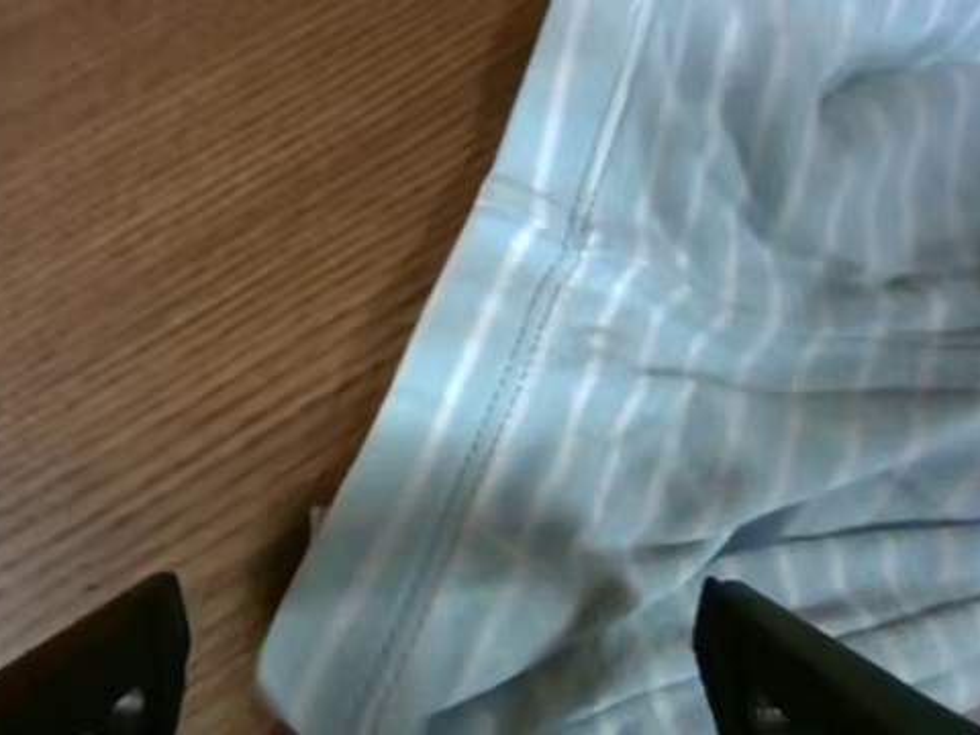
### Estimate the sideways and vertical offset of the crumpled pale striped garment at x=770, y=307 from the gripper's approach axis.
Move 6.6 centimetres right and 2.4 centimetres up.

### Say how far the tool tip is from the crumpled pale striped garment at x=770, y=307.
9.2 centimetres from the fingertips.

